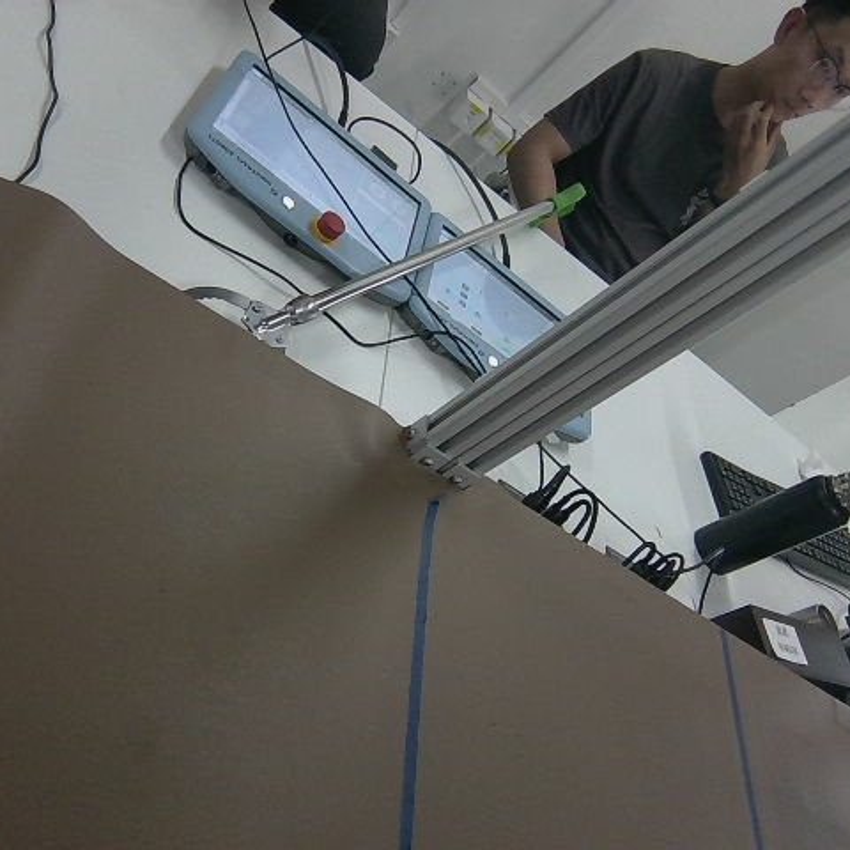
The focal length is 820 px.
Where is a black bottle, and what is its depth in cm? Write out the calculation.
Position in the image: (820, 503)
Edges: (776, 492), (798, 543)
Apparent span = √((798 - 776)² + (543 - 492)²) = 56 px
Physical span ≈ 6.8 cm
Depth = focal length × physical span / apparent span = 820 × 6.8 / 56 = 99.6 cm
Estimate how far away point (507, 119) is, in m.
2.480
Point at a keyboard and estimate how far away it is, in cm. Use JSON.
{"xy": [827, 556], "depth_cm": 135.5}
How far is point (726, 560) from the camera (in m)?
1.104
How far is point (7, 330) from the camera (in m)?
0.492
